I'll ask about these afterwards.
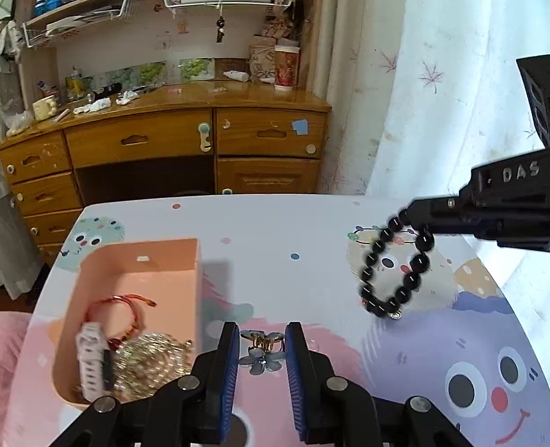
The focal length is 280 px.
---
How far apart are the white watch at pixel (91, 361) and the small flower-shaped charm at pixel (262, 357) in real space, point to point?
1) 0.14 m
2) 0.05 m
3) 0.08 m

1

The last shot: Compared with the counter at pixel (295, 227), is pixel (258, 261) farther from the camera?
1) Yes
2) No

2

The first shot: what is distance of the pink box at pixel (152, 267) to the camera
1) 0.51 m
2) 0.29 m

2

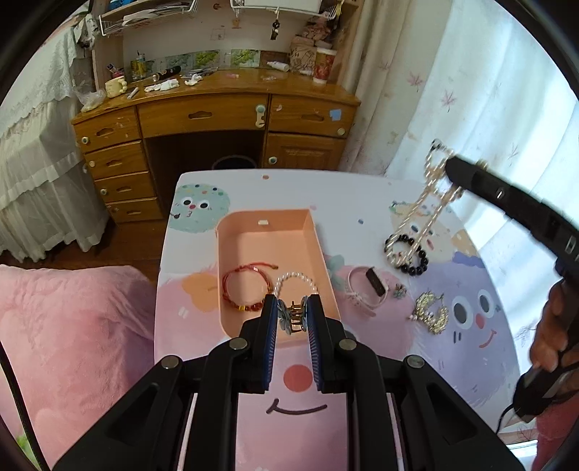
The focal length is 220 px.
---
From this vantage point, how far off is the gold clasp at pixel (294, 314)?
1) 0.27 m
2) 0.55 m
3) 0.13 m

3

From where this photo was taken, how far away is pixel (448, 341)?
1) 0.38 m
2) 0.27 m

2

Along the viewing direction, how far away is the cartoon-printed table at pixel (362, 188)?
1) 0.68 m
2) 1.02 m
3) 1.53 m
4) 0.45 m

4

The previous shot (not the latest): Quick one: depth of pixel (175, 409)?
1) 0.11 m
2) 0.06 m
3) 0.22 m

2

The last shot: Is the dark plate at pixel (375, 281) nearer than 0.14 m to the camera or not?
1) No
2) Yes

1

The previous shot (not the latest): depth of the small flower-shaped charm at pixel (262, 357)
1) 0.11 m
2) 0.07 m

1

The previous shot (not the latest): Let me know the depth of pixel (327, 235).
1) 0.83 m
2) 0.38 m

2

